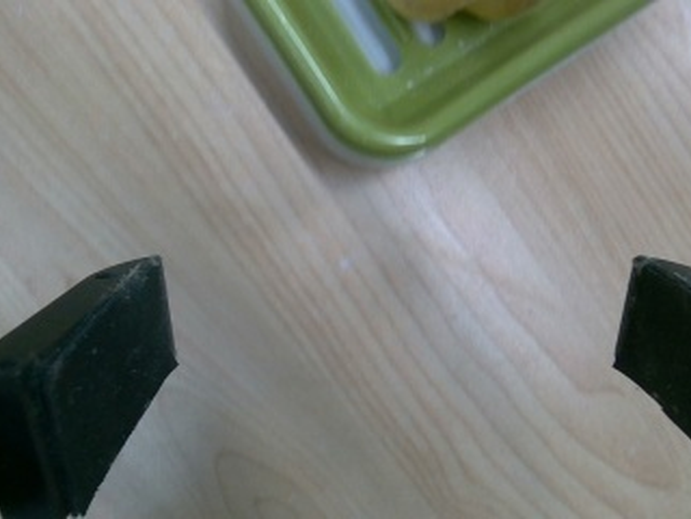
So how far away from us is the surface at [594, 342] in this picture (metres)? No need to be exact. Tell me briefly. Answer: 0.17 metres or so.
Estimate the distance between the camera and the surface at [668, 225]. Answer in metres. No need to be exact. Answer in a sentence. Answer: Its depth is about 0.17 metres.
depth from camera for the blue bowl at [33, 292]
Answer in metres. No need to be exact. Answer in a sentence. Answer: I don't see a blue bowl.
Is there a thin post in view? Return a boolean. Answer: false
